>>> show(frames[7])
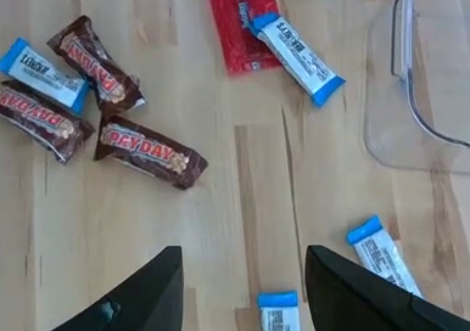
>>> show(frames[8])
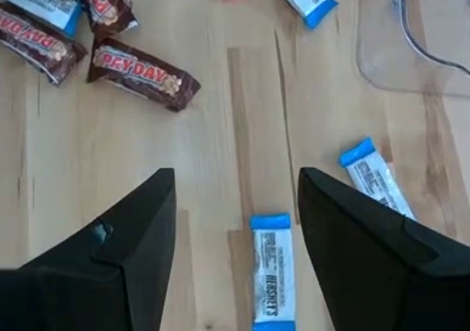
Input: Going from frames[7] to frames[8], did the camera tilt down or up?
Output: Down
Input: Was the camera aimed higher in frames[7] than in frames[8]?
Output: Yes
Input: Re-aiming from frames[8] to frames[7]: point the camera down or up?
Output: Up
